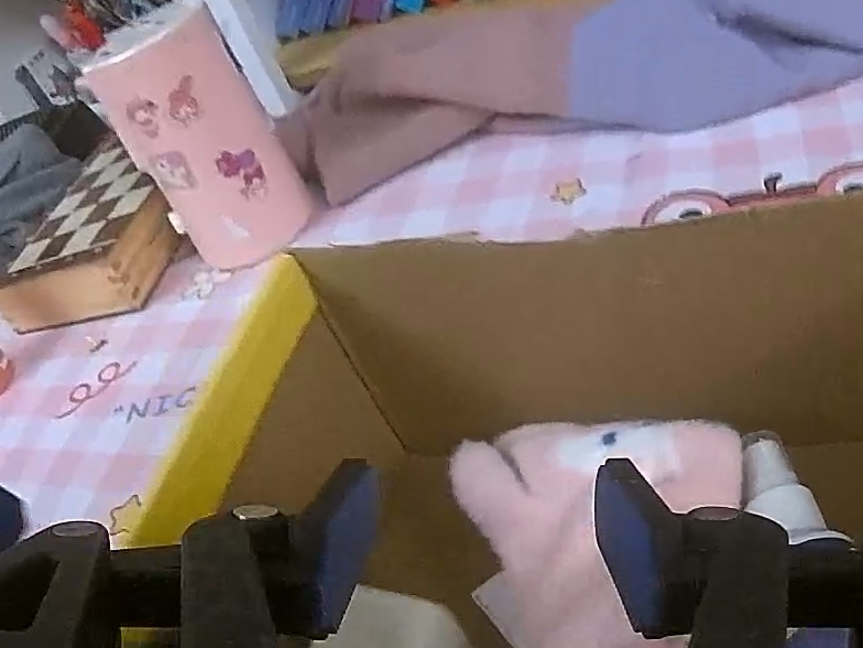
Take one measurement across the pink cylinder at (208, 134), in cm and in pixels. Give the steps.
True size ≈ 8.3 cm
Edges: (145, 171), (260, 106)
Apparent size = √((260 - 145)² + (171 - 106)²) = 132 px
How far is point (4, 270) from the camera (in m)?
0.563
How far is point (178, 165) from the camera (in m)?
0.481
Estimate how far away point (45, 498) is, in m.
0.421
